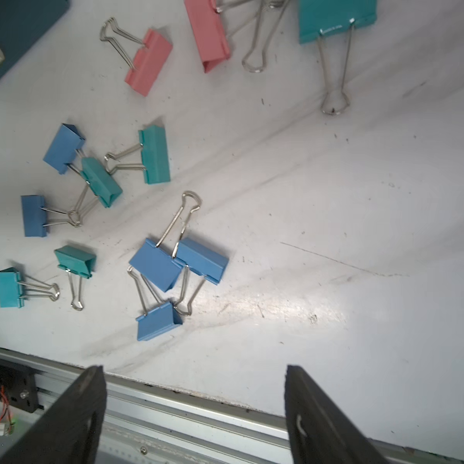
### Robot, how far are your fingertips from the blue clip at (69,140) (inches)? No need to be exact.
11 inches

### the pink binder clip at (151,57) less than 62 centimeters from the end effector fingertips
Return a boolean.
true

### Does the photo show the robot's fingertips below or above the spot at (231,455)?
above

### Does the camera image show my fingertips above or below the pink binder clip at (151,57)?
below

